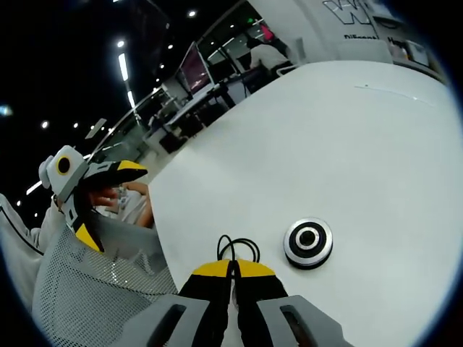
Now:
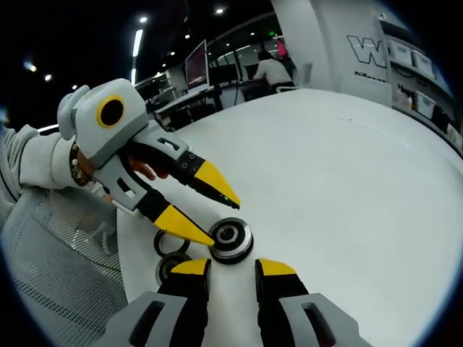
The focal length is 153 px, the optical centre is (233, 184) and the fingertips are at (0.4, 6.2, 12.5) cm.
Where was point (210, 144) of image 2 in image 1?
[231, 144]
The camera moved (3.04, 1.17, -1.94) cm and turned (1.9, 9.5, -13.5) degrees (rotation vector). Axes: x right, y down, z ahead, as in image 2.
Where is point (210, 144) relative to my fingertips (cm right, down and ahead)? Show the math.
In image 1: (231, 144)
Lens distortion: small
With the camera's turn undone = (231, 144) rotated by (-1.9, -9.5, 13.5) degrees = (215, 147)
Shift in x = 215 − 210 = 5 px, too small to triangulate
Depth ≈ 33.8 cm
Right of the camera = (x − centre x) × depth ÷ focal length = (210 − 233) × 33.8 ÷ 153 = -5.1 cm
Down from the camera = (y − centre y) × depth ÷ focal length = (144 − 184) × 33.8 ÷ 153 = -8.8 cm
Offset = (right, down, depth) − fingertips = (-5.1, -8.8, 33.8) − (0.4, 6.2, 12.5) = (-5.5, -15.0, 21.3) cm
Would the fingertips close on that exact spot? no
